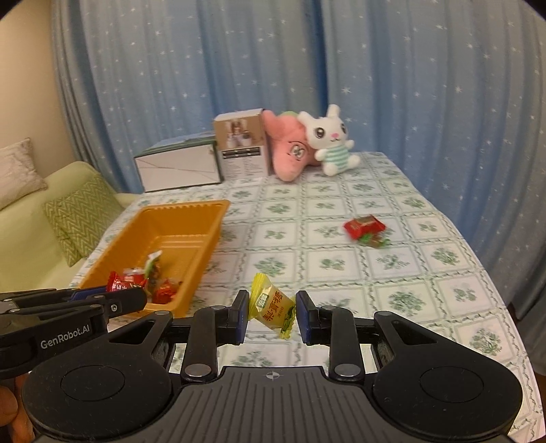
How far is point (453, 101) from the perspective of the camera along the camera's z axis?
0.620m

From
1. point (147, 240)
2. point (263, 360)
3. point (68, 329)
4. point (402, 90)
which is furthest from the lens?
point (402, 90)

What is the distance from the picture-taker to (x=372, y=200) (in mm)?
540

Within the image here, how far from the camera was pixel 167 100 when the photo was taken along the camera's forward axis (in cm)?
96.3

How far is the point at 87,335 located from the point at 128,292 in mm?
61

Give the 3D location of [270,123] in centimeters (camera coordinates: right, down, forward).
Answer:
(-0.6, -30.7, 65.2)

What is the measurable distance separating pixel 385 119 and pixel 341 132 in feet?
0.970

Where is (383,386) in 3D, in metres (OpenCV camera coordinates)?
(0.026, 0.036, 0.049)

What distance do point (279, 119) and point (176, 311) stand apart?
1.882 ft

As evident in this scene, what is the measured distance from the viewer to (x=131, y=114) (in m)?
1.097

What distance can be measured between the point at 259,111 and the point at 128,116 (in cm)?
92.9

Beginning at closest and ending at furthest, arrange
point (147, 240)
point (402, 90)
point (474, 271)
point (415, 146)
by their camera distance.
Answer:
point (474, 271)
point (147, 240)
point (402, 90)
point (415, 146)

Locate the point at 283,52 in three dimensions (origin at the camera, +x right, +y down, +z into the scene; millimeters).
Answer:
(38, -610, 687)

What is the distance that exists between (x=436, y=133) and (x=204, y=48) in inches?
37.74

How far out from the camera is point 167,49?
795 millimetres

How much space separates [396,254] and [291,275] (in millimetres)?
182

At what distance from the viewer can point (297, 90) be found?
0.747 meters

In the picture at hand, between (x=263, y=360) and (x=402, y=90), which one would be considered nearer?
(x=263, y=360)

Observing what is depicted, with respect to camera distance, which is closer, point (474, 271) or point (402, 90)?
point (474, 271)

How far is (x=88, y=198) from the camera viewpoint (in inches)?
43.53

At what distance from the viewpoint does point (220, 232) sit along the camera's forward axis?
481 millimetres

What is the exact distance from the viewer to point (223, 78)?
886 mm

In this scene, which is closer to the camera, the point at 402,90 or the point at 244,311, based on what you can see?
the point at 244,311
